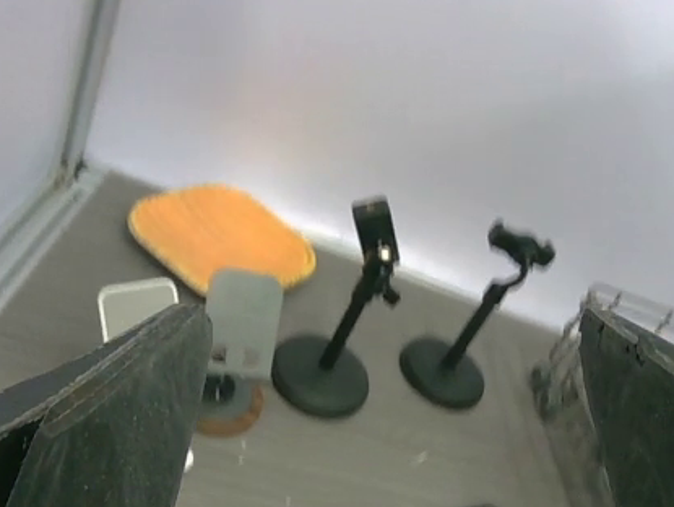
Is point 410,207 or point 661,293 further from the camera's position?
point 661,293

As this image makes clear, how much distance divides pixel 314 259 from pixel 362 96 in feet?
0.724

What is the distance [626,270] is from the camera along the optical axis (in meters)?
0.956

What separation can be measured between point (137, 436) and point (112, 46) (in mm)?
797

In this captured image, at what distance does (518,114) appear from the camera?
2.722ft

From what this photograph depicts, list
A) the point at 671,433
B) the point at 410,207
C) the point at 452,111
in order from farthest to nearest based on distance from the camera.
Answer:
the point at 410,207, the point at 452,111, the point at 671,433

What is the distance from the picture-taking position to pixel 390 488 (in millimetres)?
615

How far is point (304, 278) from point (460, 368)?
8.92 inches

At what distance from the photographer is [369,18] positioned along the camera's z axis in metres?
0.775

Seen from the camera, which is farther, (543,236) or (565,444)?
(543,236)

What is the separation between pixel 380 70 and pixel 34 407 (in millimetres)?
769

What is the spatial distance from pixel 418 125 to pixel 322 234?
21.1 cm

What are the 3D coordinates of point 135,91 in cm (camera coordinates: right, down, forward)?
(-25.6, -20.8, 84.6)

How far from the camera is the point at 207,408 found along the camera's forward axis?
1.972ft

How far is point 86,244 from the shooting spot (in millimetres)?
729

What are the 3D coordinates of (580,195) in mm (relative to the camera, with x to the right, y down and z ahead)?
(353, -84, 890)

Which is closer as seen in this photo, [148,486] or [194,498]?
[148,486]

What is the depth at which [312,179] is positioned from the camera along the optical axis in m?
0.900

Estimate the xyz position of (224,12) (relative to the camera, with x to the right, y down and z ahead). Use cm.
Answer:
(-13.4, -29.2, 78.4)

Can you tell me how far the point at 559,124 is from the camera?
0.833 meters

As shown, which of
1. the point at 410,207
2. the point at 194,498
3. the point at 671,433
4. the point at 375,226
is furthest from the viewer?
the point at 410,207

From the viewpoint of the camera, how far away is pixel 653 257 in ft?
3.089

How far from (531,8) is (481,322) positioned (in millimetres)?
388
